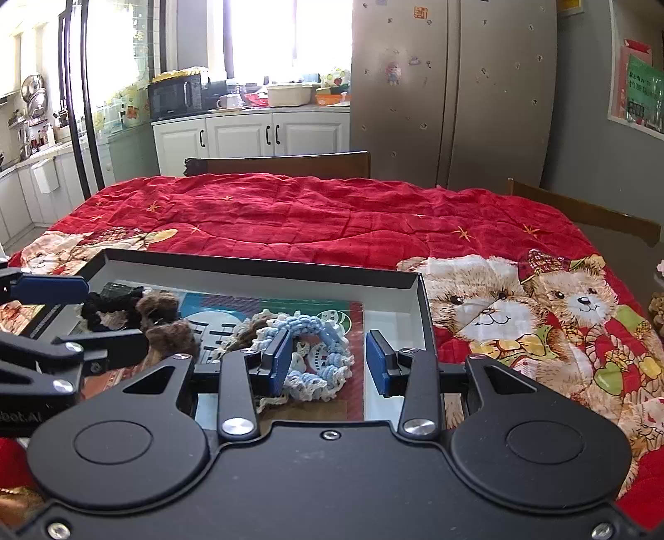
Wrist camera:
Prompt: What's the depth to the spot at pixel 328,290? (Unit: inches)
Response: 9.9 inches, roughly.

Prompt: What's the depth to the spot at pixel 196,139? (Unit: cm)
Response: That's 171.0 centimetres.

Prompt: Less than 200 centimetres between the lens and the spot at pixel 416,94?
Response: Yes

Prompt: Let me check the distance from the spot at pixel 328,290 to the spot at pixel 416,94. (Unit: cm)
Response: Around 114.9 centimetres, point to point.

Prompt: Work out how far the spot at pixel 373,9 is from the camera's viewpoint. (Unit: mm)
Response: Estimated at 918 millimetres.

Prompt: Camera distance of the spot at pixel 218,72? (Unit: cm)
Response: Maybe 176.1 centimetres.

